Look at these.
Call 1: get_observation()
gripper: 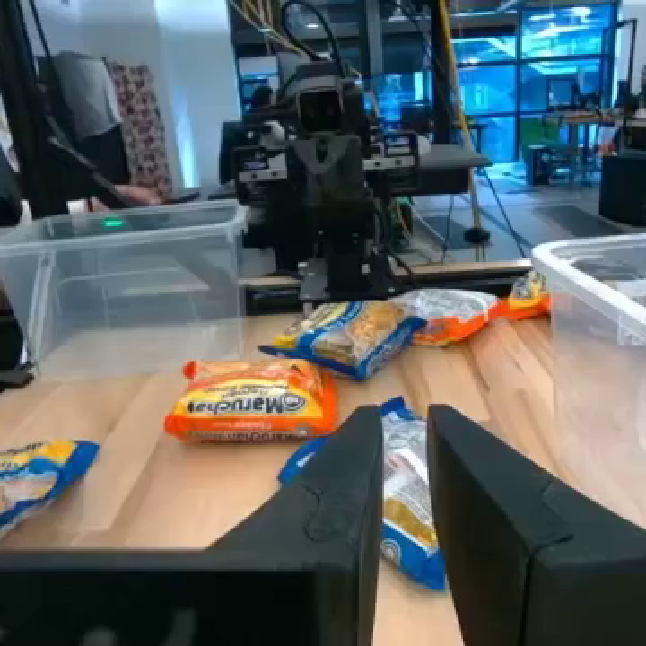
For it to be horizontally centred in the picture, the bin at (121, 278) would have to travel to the right.
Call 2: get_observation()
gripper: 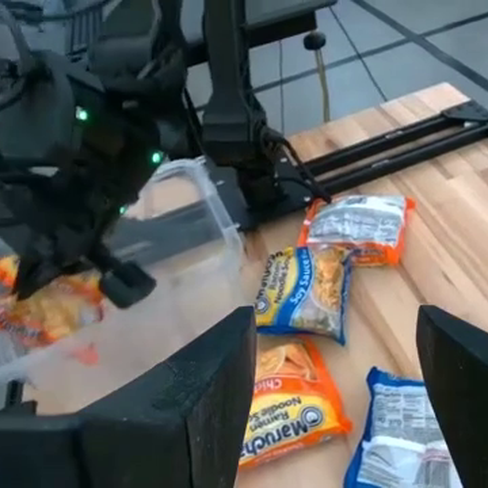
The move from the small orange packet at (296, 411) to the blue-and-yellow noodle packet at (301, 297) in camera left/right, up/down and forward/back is 0.5 centimeters to the right, 9.9 centimeters up and 6.8 centimeters forward.
